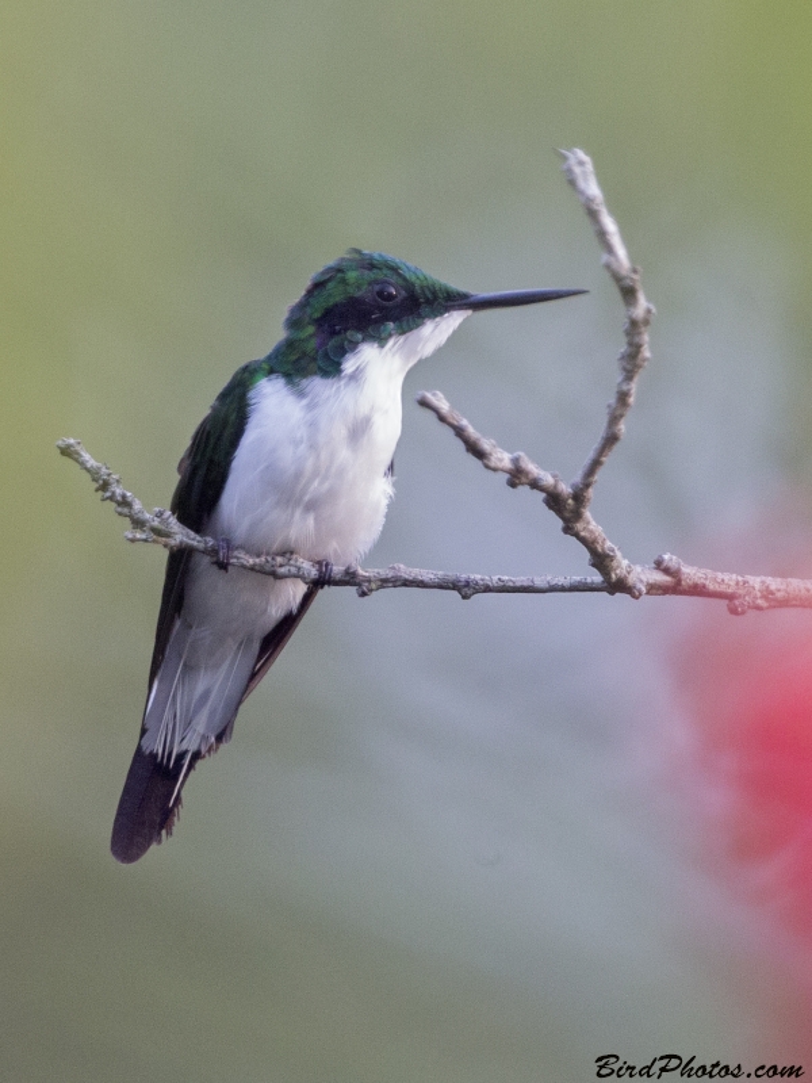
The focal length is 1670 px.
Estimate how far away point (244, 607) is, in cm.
28.0
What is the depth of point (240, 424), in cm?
25.0
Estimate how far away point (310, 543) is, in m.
0.25
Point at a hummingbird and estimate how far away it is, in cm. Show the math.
Position in the image: (279, 502)
Opposite edges: (111, 844), (403, 264)
Size in pixels = sqrt((403 - 111)**2 + (844 - 264)**2) = 649 px
True size ~ 9.7 cm
Distance from the camera = focal length * true size / size in pixels = 1670 * 9.7 / 649 = 25.0 cm
